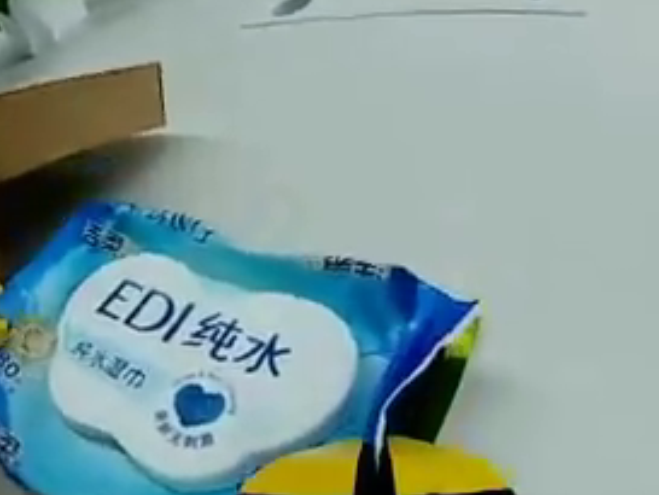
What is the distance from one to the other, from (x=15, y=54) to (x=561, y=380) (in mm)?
905

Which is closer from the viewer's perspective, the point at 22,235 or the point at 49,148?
the point at 49,148

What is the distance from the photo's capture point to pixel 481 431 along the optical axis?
0.483ft

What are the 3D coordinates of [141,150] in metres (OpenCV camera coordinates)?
(-0.127, -0.063, 0.320)

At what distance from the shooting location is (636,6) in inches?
11.01

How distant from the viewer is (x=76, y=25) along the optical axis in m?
0.642

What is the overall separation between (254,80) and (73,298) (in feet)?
0.704

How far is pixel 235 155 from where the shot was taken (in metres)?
0.281

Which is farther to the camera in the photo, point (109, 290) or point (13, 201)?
point (13, 201)

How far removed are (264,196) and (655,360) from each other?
0.188m

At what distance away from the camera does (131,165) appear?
0.312 meters

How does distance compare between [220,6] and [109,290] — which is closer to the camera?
[109,290]

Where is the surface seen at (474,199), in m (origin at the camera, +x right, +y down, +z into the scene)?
(0.062, -0.020, 0.210)

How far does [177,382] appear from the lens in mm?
146

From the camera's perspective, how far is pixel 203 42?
0.418 meters

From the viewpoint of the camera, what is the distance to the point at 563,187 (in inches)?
7.87

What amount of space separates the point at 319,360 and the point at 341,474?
0.052 m
